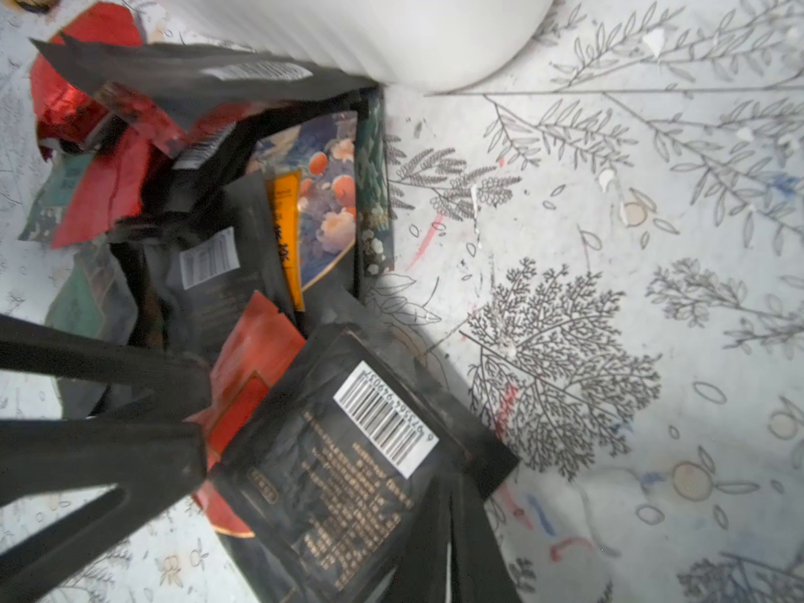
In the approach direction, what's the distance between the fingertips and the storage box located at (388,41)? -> approximately 6.9 centimetres
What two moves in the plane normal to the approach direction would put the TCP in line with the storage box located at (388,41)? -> 2.0 centimetres left, 10.9 centimetres up
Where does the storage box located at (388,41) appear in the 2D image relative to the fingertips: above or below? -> above
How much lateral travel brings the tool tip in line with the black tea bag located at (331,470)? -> 4.0 centimetres left
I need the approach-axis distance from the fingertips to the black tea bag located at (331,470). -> approximately 1.5 centimetres
